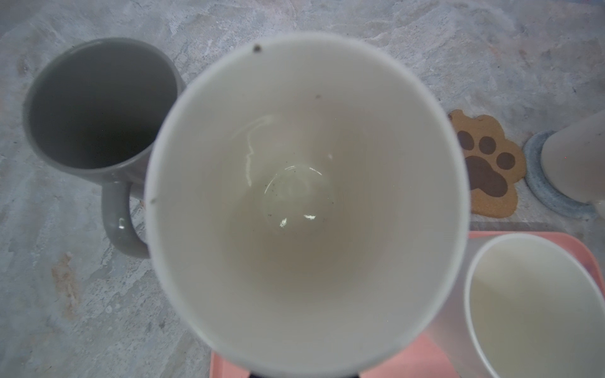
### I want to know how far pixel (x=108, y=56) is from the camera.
About 128 millimeters.

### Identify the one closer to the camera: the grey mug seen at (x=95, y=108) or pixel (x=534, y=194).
The grey mug seen at (x=95, y=108).

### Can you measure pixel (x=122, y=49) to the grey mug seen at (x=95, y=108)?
About 42 millimeters.

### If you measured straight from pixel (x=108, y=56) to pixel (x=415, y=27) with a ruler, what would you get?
About 362 millimeters.

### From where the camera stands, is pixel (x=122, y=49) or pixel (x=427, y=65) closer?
Pixel (x=122, y=49).

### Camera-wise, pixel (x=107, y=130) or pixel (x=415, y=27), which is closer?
Pixel (x=107, y=130).

